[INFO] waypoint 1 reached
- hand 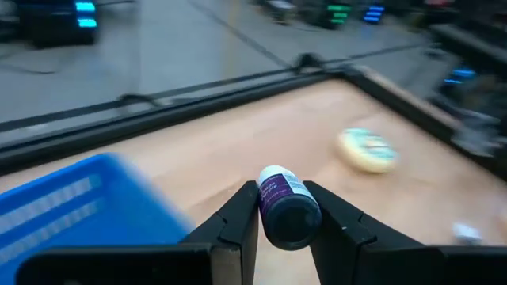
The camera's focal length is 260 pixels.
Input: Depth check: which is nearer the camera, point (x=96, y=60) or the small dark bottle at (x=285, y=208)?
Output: the small dark bottle at (x=285, y=208)
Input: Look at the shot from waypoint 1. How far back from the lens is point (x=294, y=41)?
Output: ~341.8 centimeters
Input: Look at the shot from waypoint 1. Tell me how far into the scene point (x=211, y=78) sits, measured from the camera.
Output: ~210.9 centimeters
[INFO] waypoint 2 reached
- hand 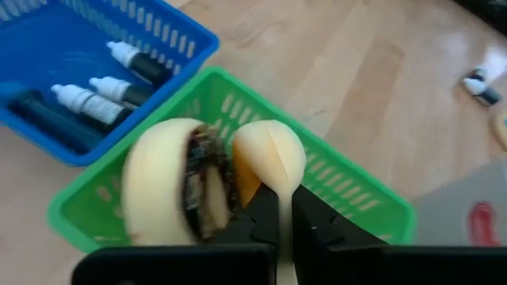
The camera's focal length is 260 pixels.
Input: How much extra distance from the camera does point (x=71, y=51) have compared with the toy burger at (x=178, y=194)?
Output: ~9.6 centimeters
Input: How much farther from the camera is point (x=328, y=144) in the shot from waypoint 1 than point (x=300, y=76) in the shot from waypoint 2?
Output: 13.3 centimeters
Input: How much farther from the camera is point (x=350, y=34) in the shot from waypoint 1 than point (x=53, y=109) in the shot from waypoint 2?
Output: 426.9 centimeters
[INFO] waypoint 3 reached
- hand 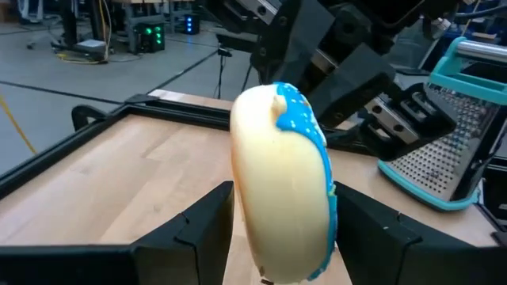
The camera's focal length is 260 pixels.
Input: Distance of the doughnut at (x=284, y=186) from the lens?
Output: ~8.0 centimeters
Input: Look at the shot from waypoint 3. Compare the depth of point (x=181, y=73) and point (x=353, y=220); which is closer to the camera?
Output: point (x=353, y=220)
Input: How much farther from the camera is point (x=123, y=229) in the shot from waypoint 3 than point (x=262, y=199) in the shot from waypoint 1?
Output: 23.6 centimeters
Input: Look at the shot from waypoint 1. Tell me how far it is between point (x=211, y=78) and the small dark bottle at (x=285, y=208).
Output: ~214.3 centimeters
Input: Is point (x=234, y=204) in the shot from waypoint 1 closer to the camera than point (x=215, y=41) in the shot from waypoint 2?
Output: yes
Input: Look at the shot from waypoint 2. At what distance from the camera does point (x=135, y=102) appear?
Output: ~17.1 centimeters
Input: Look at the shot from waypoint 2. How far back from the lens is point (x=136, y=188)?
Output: ~9.2 centimeters
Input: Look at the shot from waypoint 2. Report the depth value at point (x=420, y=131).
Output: ~28.1 centimeters
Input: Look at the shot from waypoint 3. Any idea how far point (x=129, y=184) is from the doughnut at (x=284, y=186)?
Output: ~37.8 centimeters
